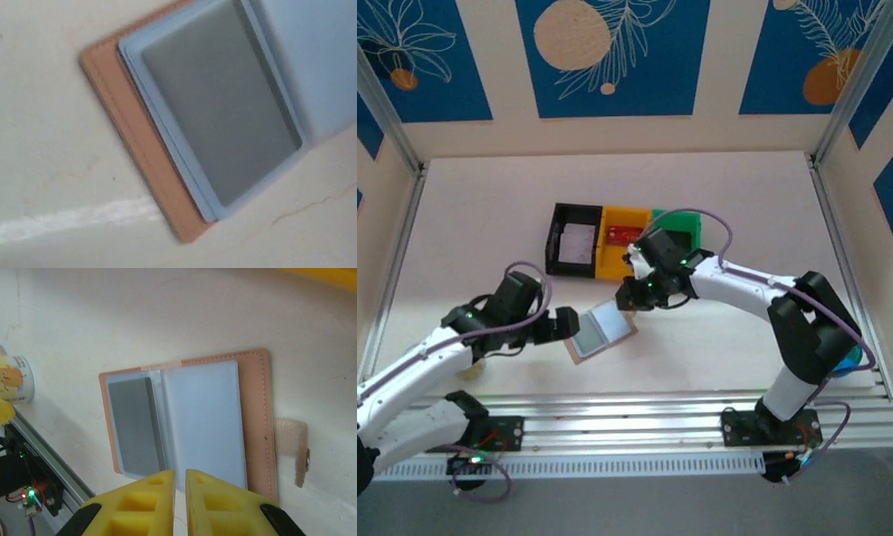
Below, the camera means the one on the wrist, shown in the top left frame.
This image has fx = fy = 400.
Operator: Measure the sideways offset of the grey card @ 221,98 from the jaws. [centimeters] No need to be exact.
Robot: 2 cm to the right, roughly.
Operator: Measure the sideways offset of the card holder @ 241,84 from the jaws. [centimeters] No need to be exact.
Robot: 3 cm to the right, roughly.
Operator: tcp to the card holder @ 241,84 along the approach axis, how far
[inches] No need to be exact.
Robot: Around 4 in to go.
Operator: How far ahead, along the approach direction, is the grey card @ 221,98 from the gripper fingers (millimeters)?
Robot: The grey card @ 221,98 is 92 mm ahead.
